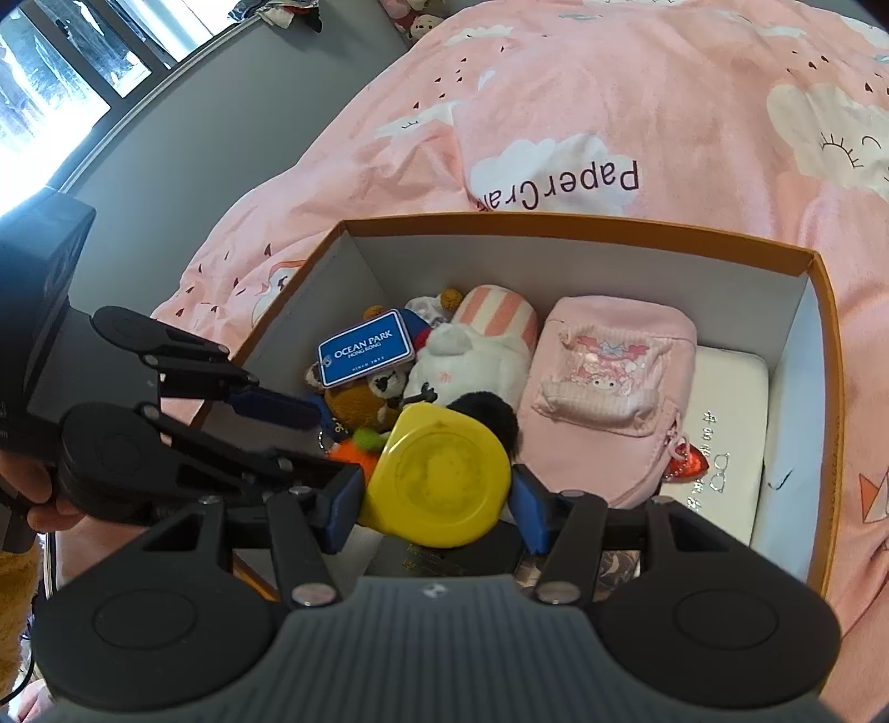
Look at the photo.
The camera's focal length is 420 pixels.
Q: check: width of the yellow round tape measure < 20 millimeters? Yes or no?
A: no
Q: Tell me the distance from the viewpoint to the white flat case. In millimeters, please. Leave out the unit.
A: 177
Q: At what distance from the camera does the pink pouch appear? In millimeters, please. Leave out the unit.
A: 197
Q: how far apart the white flat case at (722, 439) and the pink pouch at (611, 366)
In millimeters, please. Leave out the unit.
A: 73
